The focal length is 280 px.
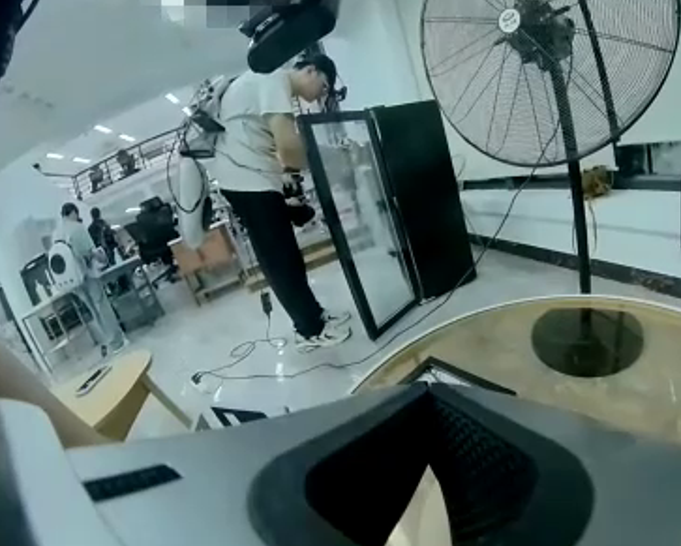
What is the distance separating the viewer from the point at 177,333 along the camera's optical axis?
2999 millimetres

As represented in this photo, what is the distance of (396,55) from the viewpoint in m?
2.504

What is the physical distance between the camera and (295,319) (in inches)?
68.47

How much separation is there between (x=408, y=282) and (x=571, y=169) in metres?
1.115

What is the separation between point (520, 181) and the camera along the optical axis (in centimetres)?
176.3

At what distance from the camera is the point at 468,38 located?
665 millimetres

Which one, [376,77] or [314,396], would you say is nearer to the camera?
[314,396]

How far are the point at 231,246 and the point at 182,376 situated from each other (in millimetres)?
2060

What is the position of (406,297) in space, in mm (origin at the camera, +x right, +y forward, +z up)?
(386, 1673, -150)

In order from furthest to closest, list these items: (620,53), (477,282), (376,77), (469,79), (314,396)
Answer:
(376,77) > (477,282) > (314,396) > (469,79) > (620,53)

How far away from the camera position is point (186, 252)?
3.640 meters

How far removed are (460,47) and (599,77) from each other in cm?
47.3

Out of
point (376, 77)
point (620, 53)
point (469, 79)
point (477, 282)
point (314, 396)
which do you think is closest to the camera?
point (620, 53)

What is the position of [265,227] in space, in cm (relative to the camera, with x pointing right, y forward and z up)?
(-38.8, 148.8, 22.4)

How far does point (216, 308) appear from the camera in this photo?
129.41 inches

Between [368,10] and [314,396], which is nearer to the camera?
[314,396]

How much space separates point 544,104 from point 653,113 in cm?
84.4

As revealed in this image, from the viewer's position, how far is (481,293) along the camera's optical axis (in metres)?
1.509

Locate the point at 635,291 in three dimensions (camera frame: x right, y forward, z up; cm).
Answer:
(134.3, 86.4, -12.8)

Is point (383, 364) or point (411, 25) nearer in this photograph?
point (383, 364)

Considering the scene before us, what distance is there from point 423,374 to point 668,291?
1315mm

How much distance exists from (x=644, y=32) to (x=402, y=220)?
130.8 centimetres

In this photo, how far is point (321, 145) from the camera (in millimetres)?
1212
